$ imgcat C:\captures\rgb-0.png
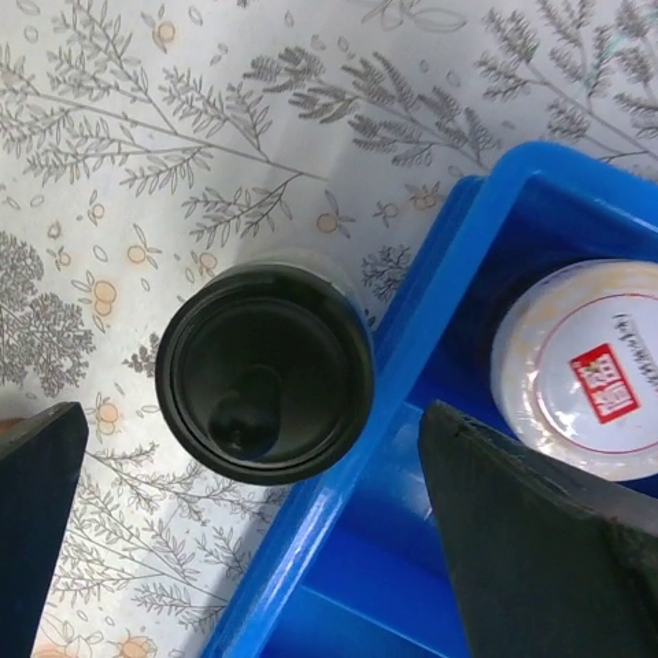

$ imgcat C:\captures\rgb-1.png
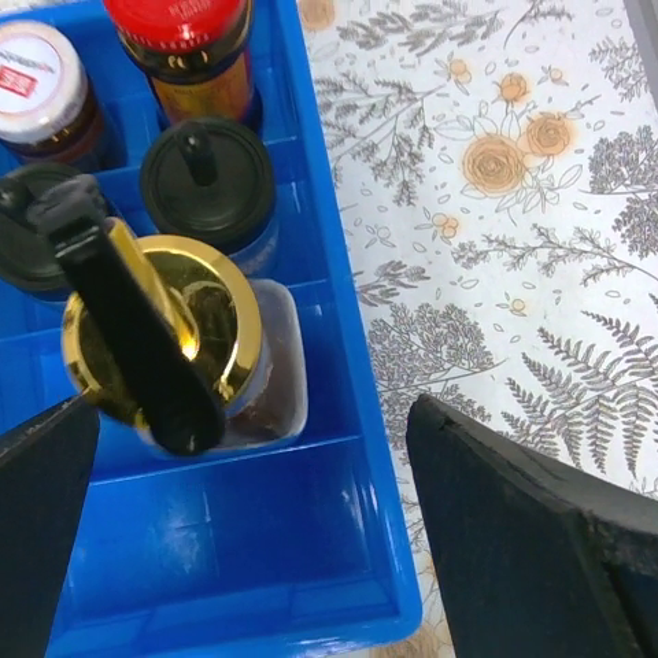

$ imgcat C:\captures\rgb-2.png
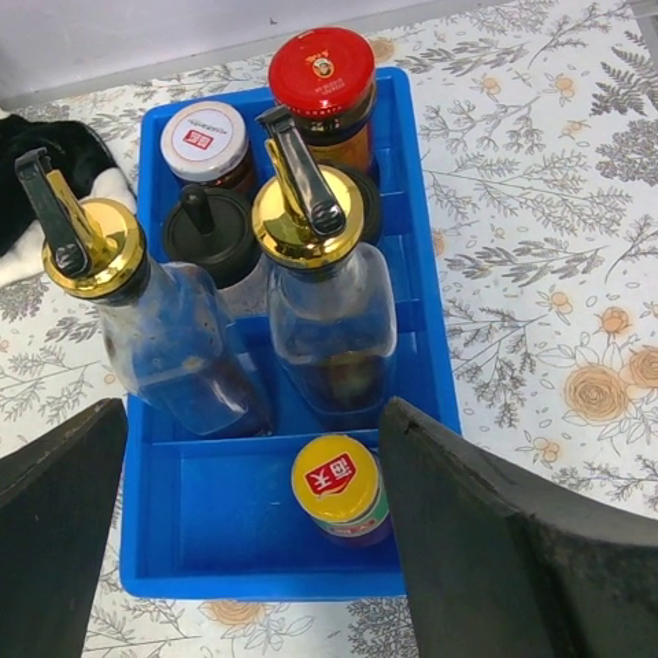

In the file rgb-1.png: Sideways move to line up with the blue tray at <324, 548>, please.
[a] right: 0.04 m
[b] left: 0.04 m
[a] right: 0.04 m
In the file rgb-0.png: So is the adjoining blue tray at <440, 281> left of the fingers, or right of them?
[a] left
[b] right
[b] right
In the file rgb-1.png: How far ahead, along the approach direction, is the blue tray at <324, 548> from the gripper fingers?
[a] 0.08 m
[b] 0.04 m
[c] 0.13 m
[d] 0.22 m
[b] 0.04 m
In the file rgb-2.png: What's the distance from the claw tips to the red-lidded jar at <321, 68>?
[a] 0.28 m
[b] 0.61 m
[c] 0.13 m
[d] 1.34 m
[a] 0.28 m
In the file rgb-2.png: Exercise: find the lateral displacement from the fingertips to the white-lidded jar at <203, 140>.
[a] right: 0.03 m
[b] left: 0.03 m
[b] left: 0.03 m
